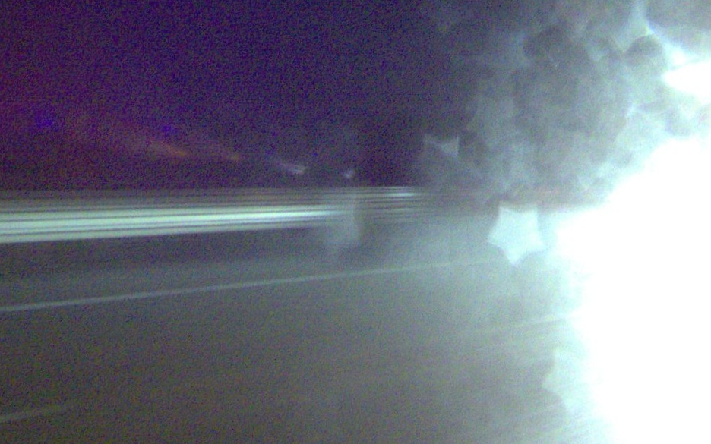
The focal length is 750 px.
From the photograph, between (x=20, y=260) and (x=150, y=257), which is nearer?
(x=20, y=260)

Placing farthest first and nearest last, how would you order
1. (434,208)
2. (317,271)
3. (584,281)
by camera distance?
(434,208) > (317,271) > (584,281)

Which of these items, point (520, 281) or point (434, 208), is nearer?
point (520, 281)

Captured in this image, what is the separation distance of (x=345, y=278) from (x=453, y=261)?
244 centimetres

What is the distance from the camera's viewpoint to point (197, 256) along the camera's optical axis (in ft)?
43.1

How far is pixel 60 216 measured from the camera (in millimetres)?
11923

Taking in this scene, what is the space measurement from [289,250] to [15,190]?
4655 mm

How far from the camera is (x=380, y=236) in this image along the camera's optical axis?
51.3 feet

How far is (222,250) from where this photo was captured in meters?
13.7

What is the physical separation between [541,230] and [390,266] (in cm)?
773

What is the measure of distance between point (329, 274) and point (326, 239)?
5430 mm

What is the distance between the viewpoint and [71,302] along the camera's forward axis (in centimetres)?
877

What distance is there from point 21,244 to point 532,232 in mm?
11056

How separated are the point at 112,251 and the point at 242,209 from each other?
8.56 ft

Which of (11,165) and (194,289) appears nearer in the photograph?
(194,289)

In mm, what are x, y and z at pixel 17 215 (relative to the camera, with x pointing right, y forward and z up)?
(-4904, 11600, 121)

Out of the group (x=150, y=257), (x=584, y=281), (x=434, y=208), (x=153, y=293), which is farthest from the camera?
(x=434, y=208)

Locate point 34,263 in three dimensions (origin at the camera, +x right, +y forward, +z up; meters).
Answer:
(-5.08, 12.72, -0.62)

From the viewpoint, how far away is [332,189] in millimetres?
14694

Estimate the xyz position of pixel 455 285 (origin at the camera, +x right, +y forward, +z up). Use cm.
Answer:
(129, 963, -78)

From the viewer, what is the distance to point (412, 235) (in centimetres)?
1636

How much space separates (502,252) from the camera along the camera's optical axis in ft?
42.7

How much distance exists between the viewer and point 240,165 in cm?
4006
